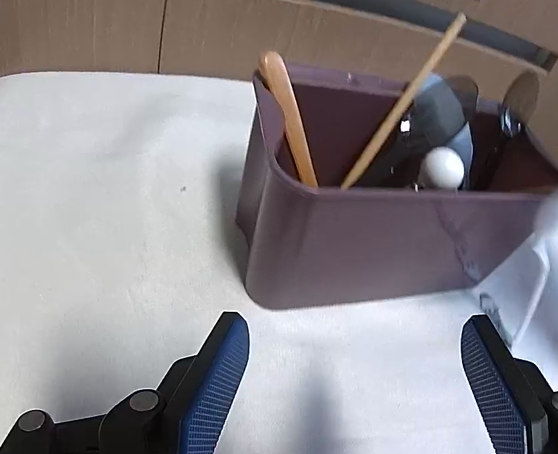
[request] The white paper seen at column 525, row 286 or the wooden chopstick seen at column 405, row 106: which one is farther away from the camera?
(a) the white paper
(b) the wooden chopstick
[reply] a
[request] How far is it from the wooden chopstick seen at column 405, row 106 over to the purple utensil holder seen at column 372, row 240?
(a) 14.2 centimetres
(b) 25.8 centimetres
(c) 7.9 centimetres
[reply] c
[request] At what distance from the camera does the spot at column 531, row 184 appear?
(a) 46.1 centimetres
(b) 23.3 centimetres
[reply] b
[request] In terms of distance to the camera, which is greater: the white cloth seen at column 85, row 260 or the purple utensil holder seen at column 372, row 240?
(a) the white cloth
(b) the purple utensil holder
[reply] a
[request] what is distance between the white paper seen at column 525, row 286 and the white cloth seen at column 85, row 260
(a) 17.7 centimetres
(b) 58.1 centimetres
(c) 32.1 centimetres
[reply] c
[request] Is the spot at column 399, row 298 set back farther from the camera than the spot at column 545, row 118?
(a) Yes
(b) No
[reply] b
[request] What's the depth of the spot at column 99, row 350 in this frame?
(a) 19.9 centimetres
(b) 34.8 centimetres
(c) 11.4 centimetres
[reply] a
